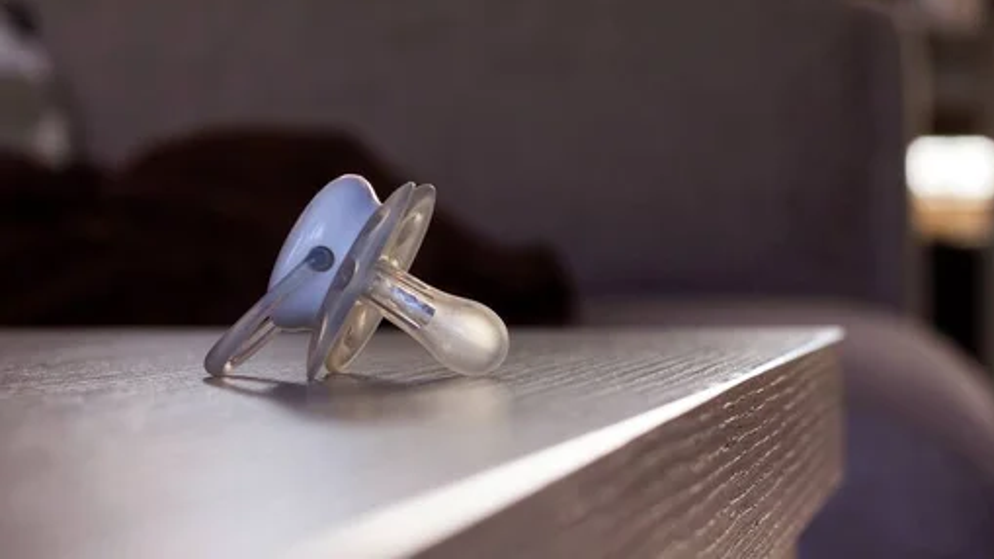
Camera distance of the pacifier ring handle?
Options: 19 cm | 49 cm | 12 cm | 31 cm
49 cm
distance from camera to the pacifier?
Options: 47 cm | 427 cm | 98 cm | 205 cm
47 cm
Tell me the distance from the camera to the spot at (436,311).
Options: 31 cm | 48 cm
48 cm
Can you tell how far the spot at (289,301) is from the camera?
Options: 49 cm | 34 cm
49 cm
